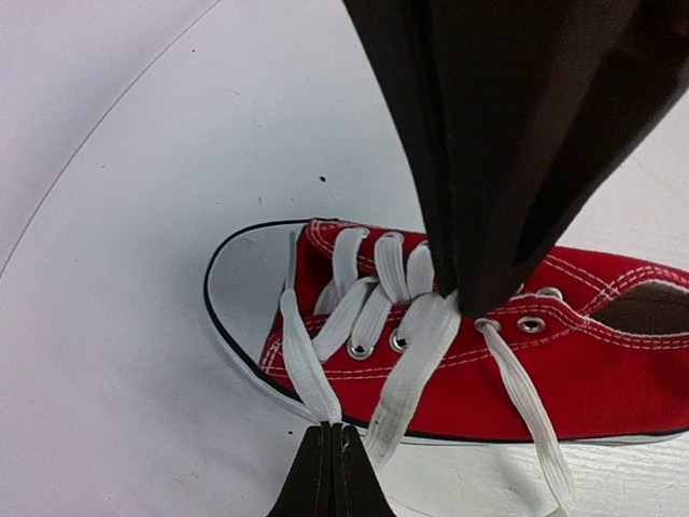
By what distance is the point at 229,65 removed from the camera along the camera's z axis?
0.36 metres

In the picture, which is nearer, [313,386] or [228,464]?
[313,386]

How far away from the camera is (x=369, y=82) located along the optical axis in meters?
0.27

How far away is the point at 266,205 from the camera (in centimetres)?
23.3

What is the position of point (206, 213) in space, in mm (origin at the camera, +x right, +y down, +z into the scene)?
(-90, -27, 245)

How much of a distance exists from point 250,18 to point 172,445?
500mm

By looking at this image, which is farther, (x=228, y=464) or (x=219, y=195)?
(x=219, y=195)

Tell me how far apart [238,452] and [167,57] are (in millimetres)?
515

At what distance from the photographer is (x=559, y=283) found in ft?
0.34

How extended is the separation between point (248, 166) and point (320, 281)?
14.5 cm

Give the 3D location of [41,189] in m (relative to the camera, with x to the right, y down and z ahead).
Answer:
(-0.394, -0.084, 0.378)

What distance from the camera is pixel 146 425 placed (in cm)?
17.6

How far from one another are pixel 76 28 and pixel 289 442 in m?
0.57

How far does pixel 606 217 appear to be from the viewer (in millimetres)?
165

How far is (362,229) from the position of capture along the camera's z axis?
14.5cm

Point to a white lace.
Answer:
(307, 366)

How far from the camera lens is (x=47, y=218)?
328 millimetres

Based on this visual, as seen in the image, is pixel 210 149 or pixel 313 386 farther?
pixel 210 149
